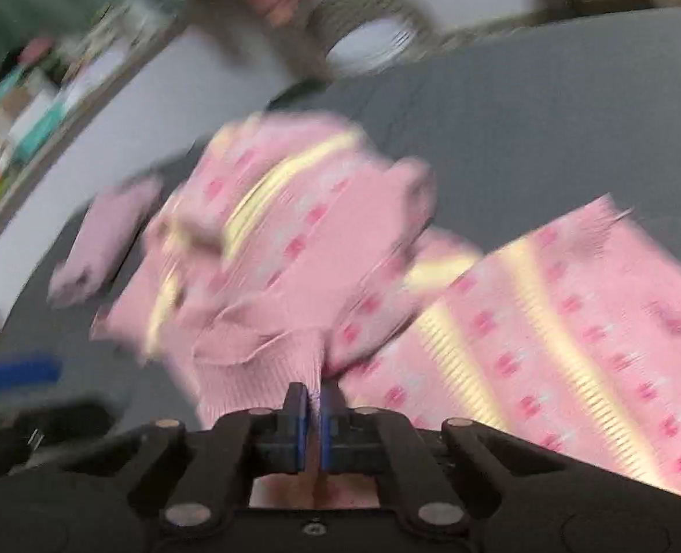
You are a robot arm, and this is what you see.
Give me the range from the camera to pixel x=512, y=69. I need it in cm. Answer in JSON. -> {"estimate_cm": 34.0}
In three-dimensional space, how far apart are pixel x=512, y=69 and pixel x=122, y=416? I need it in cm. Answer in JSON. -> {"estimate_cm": 45.1}
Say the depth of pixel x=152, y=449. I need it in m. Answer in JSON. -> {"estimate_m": 0.071}
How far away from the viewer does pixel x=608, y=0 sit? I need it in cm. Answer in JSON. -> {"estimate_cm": 104.9}
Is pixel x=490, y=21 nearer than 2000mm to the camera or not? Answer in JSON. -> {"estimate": true}
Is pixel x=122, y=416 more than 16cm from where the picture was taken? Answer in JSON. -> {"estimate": true}
